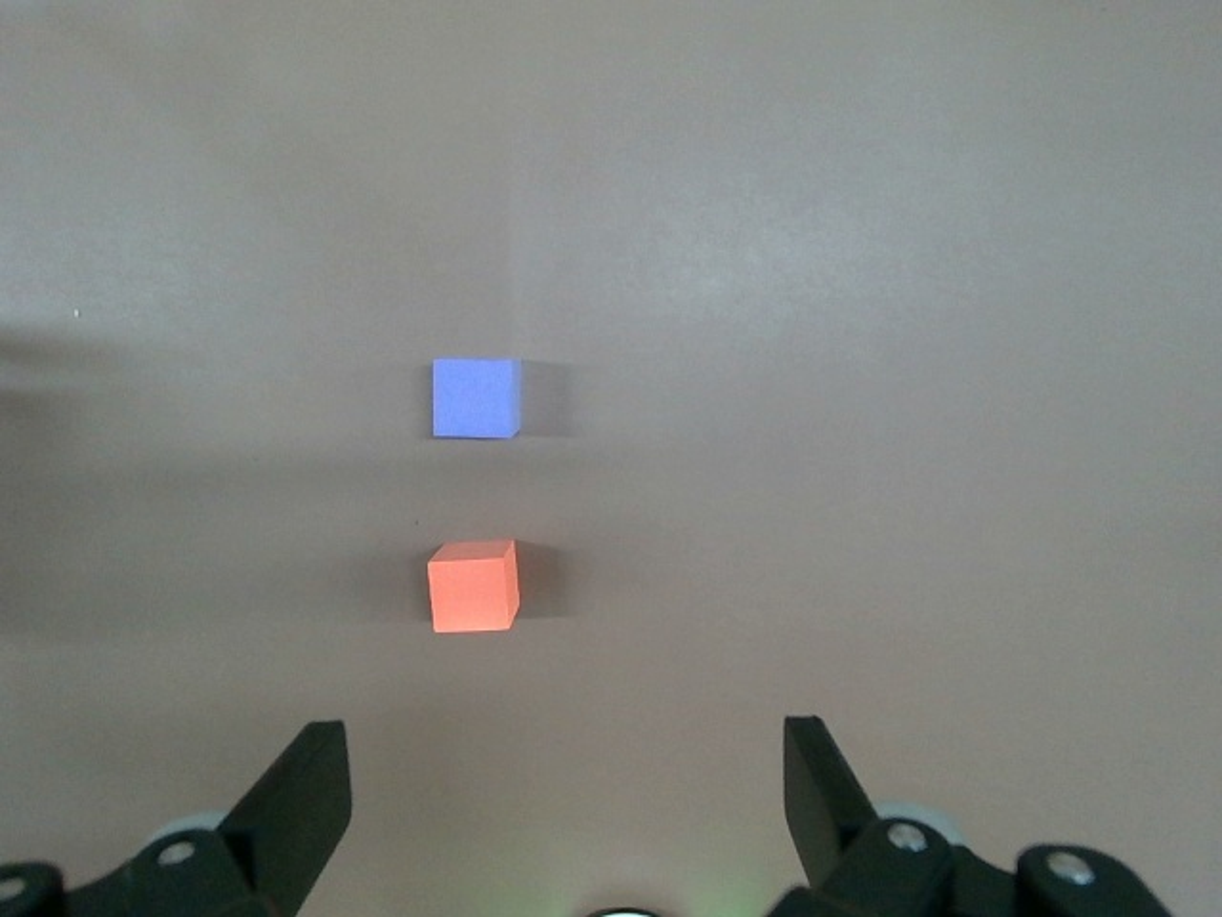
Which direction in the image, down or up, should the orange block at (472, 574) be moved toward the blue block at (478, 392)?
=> up
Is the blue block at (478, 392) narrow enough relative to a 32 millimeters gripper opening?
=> no
